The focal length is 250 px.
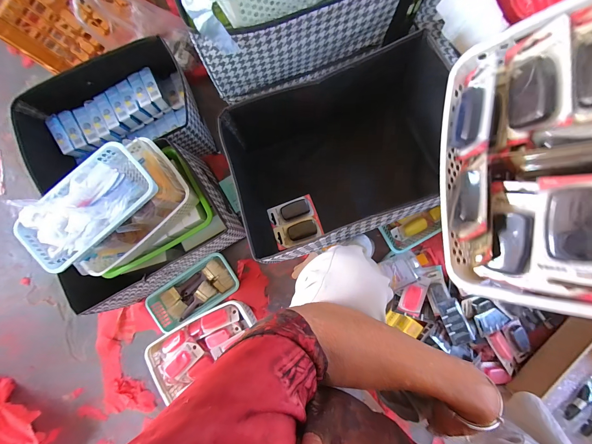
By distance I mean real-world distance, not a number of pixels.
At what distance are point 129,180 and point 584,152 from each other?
2.185 ft

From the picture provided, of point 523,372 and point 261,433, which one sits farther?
point 523,372

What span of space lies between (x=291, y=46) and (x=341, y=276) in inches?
18.53

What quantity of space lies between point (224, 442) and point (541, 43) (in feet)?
1.440

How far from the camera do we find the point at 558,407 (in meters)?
0.642

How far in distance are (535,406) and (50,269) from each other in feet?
3.274

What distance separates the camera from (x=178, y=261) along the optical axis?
1.987ft

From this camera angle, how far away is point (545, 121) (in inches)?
9.89

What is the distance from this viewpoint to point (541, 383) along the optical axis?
59.6cm

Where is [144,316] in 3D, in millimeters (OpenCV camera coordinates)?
(-478, 297, 794)

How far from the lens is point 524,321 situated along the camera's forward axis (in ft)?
2.224

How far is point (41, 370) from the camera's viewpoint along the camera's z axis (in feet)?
2.599

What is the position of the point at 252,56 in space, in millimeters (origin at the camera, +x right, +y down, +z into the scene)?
(-87, -332, 507)

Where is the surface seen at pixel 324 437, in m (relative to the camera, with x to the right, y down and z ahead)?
(0.020, 0.152, 0.178)

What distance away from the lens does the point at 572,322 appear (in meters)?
0.651

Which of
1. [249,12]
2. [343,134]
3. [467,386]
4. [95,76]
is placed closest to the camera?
[467,386]

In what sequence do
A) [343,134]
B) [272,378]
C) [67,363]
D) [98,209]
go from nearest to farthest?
[272,378] → [98,209] → [343,134] → [67,363]

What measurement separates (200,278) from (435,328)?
668mm

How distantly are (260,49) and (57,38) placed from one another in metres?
0.831

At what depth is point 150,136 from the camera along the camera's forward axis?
775mm

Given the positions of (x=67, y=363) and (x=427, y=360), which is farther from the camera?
(x=67, y=363)

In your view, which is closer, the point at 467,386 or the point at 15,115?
the point at 467,386

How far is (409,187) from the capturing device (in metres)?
0.584
